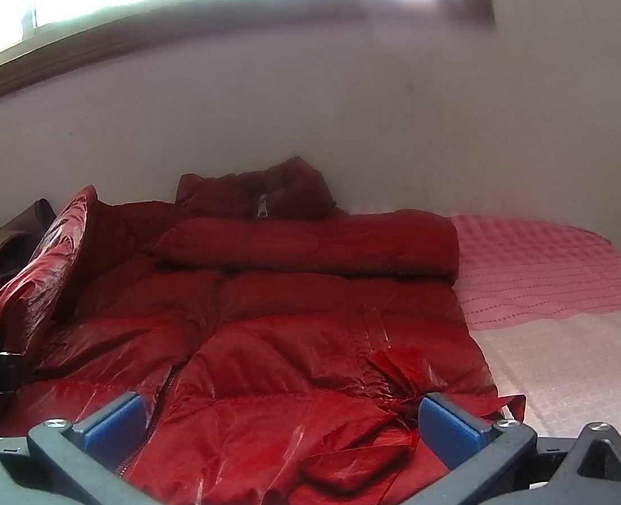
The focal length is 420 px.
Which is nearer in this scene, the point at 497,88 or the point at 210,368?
the point at 210,368

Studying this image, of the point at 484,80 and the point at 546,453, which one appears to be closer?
the point at 546,453

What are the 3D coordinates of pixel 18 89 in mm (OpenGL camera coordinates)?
(-575, 350, -674)

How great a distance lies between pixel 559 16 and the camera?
0.540 meters

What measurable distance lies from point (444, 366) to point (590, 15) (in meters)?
0.666

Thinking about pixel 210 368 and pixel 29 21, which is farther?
pixel 29 21

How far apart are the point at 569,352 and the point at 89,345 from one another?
15.71 inches

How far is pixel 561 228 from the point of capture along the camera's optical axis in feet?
1.821

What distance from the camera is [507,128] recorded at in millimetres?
636

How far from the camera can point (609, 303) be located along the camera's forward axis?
0.376 meters

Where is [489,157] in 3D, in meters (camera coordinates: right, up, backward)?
(0.295, 0.162, -0.656)

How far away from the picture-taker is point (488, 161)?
65.8 centimetres

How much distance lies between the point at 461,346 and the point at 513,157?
483 mm

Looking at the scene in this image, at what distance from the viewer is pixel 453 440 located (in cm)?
9.6

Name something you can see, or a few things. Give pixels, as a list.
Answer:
- loose red drawstring tie (395, 377)

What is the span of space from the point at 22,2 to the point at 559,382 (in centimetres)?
116.9

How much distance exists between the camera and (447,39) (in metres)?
0.601

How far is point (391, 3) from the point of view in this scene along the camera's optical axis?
1.947ft
